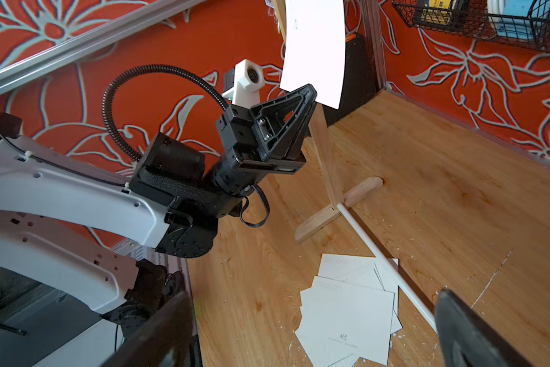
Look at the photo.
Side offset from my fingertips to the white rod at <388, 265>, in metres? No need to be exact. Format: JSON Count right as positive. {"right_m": 0.12}
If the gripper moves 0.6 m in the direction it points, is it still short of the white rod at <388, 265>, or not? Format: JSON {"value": false}
